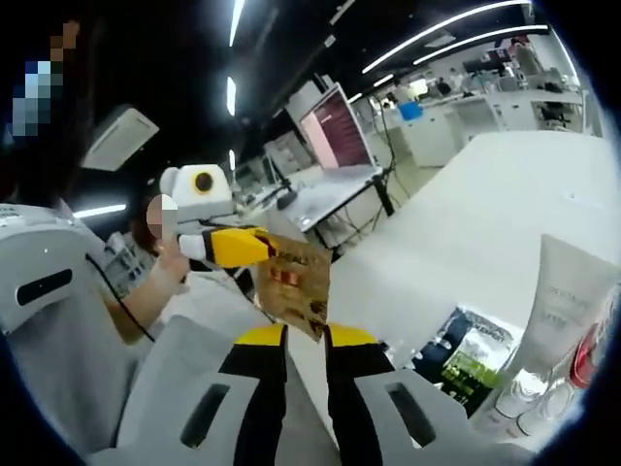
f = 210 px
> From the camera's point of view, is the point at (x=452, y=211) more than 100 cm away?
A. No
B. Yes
A. No
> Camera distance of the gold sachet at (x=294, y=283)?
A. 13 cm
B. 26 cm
A. 13 cm
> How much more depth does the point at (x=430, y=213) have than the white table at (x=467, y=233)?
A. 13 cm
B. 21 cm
A. 13 cm
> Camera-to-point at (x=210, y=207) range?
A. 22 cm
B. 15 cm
A. 22 cm
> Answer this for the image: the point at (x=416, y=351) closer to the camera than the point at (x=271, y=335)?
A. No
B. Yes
A. No
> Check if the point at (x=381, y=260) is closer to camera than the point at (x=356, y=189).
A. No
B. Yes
B. Yes
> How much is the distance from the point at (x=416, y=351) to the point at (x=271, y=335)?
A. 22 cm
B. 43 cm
A. 22 cm
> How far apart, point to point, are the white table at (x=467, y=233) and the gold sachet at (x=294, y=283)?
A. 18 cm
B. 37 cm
B. 37 cm
